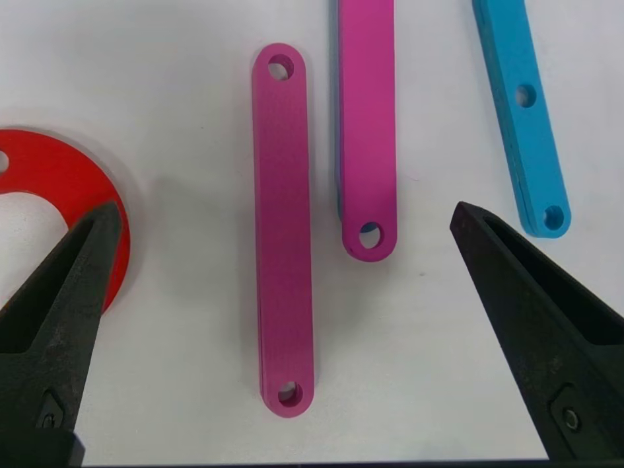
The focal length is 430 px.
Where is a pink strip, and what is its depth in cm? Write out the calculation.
Position in the image: (280, 129)
Edges: (278, 43), (287, 416)
Apparent size = √((287 - 278)² + (416 - 43)²) = 373 px
Real size ≈ 12.8 cm
Distance from the camera = focal length · real size / apparent size = 430 · 12.8 / 373 = 14.8 cm
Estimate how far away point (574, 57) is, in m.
0.183
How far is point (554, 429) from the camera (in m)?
0.080
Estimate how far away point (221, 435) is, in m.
0.148
